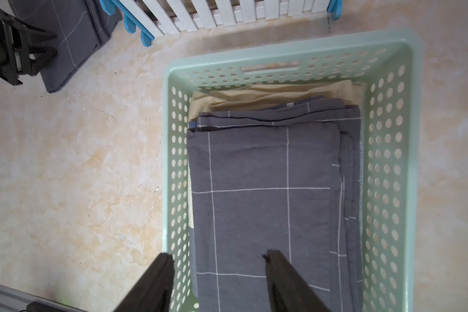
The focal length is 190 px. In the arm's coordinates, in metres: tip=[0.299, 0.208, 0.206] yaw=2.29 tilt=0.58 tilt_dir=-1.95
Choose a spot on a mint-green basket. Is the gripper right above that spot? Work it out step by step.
Mint-green basket: at (378, 58)
Going straight down, the gripper lands at: (247, 213)
Error right in the picture ≈ 0.136 m
Error up in the picture ≈ 0.156 m
Picture right, in the arm's axes = (cos(yaw), sin(yaw)) = (cos(2.29), sin(2.29)) = (-0.659, 0.752)
Picture up, in the arm's axes = (-sin(yaw), cos(yaw)) = (-0.752, -0.659)
Move = error right × picture right + error up × picture up = 0.136 × (-0.659, 0.752) + 0.156 × (-0.752, -0.659) = (-0.207, -0.001) m
Goal = tip + move = (0.299, 0.208) + (-0.207, -0.001) = (0.092, 0.207) m
Length of the move = √((-0.207)² + (-0.001)²) = 0.207 m
Lined up (within 0.02 m)? 0.207 ≥ 0.02, so no
